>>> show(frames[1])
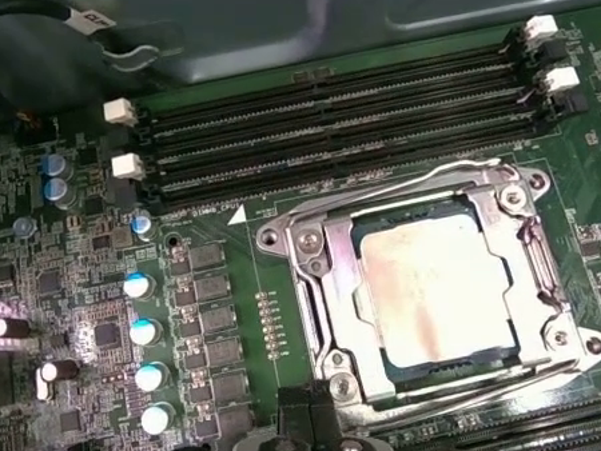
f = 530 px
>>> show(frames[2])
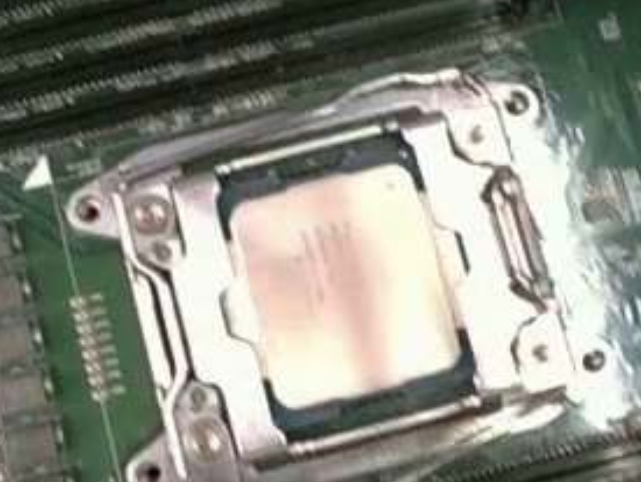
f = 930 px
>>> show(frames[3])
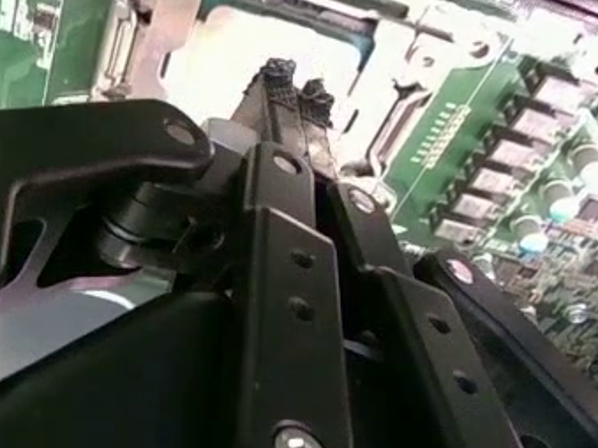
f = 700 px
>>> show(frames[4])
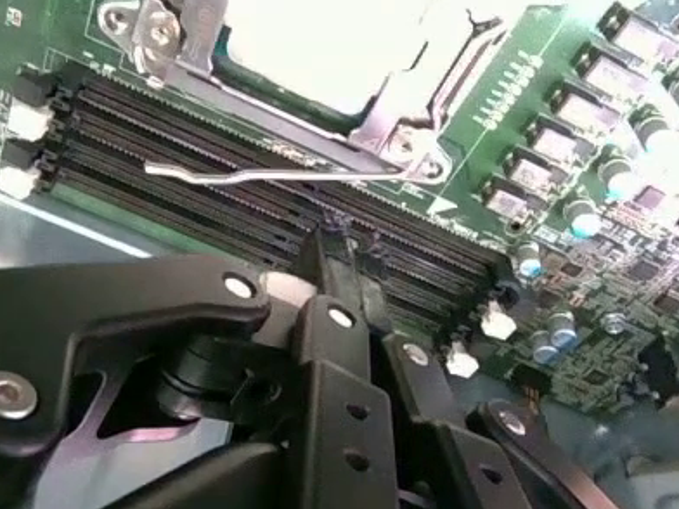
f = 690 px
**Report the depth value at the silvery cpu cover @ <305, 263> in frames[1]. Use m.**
0.173

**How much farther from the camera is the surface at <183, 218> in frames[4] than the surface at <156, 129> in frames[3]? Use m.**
0.104

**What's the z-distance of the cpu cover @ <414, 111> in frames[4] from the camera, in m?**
0.184

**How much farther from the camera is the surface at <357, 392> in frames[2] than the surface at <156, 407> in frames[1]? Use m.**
0.030

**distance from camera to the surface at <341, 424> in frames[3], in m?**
0.070

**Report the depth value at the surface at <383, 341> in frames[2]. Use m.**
0.189

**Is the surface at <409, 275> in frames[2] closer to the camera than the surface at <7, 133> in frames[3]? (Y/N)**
N

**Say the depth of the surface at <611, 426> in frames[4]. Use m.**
0.256

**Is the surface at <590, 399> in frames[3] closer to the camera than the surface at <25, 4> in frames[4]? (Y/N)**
Y

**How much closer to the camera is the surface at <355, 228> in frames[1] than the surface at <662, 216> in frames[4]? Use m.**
0.030

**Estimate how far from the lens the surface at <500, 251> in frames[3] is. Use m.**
0.226

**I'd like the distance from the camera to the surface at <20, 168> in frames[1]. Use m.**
0.183

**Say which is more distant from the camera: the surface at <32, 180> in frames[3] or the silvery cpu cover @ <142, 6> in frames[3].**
silvery cpu cover @ <142, 6> in frames[3]

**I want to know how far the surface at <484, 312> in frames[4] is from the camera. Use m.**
0.214

